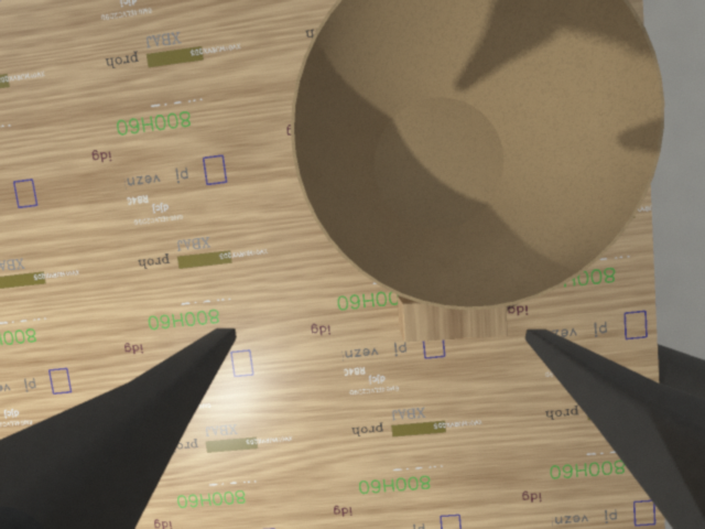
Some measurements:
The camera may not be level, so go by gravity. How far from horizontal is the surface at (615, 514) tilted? 0 degrees
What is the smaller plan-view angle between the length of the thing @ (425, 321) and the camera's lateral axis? 4 degrees
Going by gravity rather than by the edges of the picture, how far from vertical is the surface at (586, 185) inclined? 28 degrees
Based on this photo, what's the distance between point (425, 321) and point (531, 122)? 170 mm
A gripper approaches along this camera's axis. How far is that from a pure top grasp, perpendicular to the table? 5 degrees
